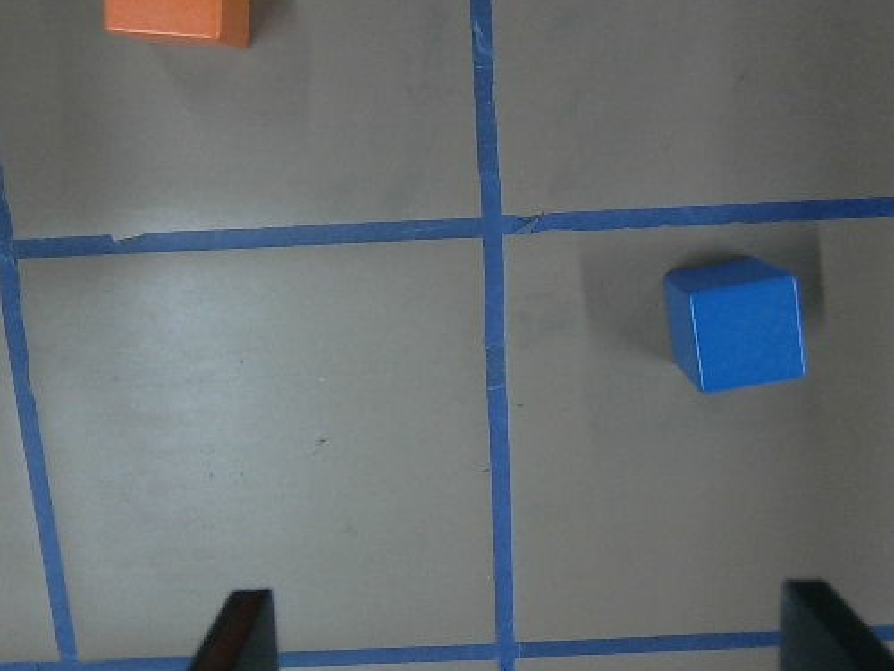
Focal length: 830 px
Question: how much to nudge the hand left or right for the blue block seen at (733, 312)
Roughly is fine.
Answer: 4 inches right

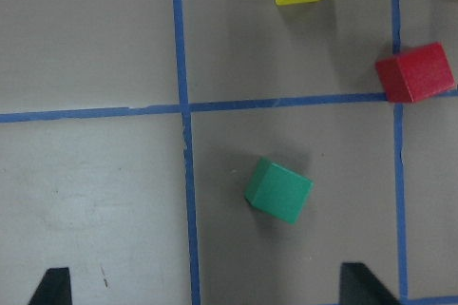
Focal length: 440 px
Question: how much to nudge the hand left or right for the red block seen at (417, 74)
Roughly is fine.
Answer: 9 inches right

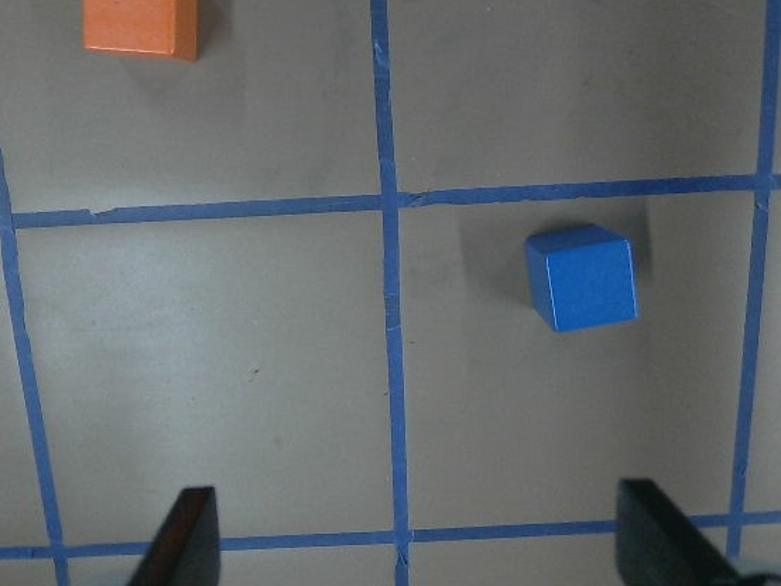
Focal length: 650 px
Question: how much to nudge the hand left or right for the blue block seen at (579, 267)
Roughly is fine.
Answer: 4 inches right

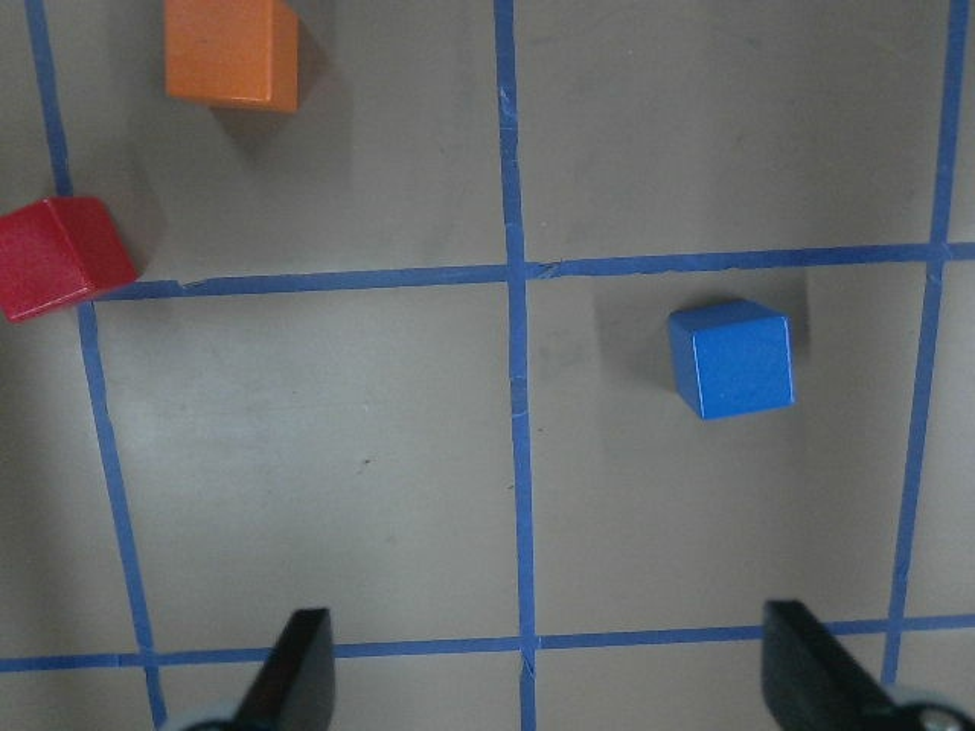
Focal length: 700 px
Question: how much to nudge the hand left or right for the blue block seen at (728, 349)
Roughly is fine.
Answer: 4 inches right

